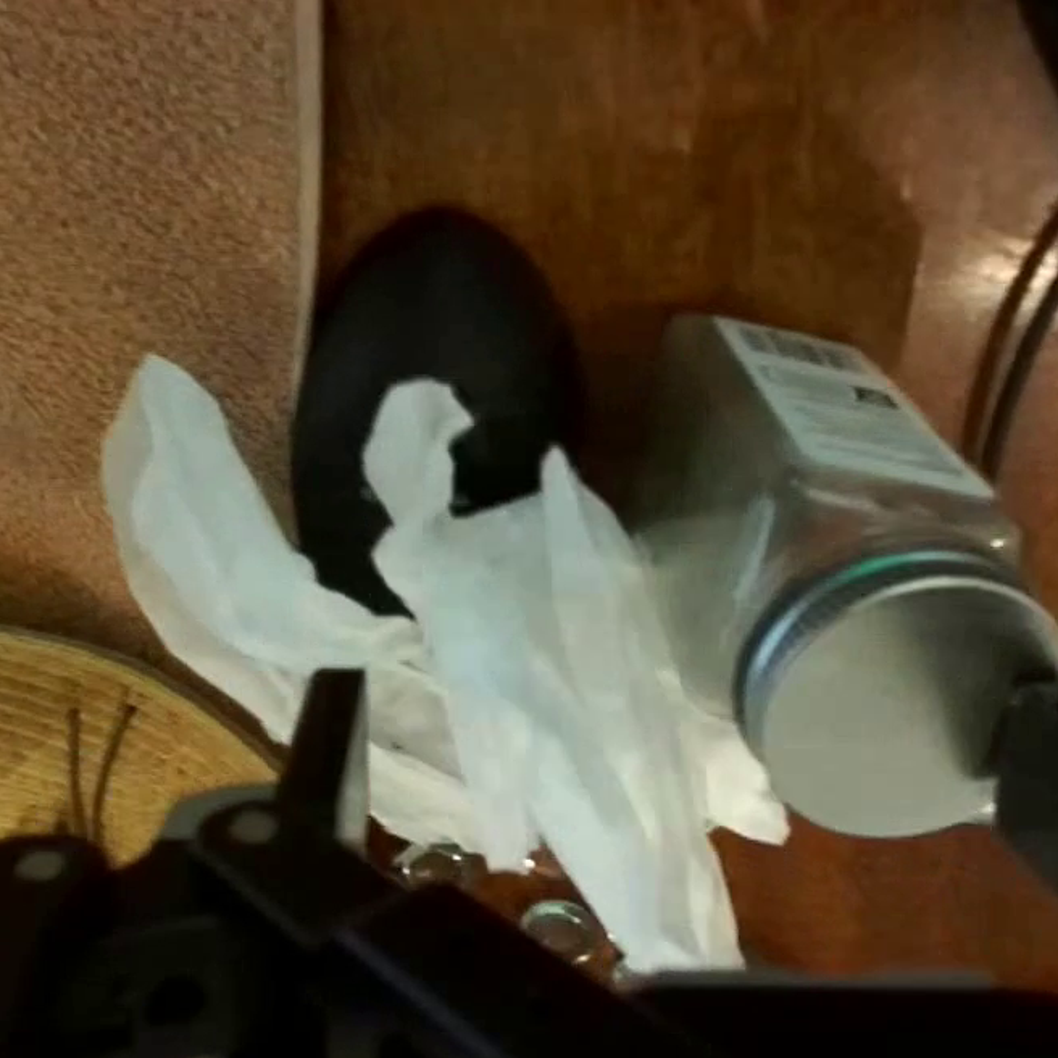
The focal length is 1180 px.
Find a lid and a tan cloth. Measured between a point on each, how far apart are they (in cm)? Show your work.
Lid: at (895, 647), depth ≈ 15.3 cm
Tan cloth: at (29, 163), depth ≈ 24.6 cm
Difference in the image plane ≈ 17.4 cm
Depth difference = 24.6 − 15.3 = 9.3 cm
Distance = √(difference in the image plane² + depth difference²) = √(17.4² + 9.3²) = 19.7 cm
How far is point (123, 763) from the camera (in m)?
0.291
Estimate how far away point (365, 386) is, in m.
0.240
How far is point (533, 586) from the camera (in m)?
0.201
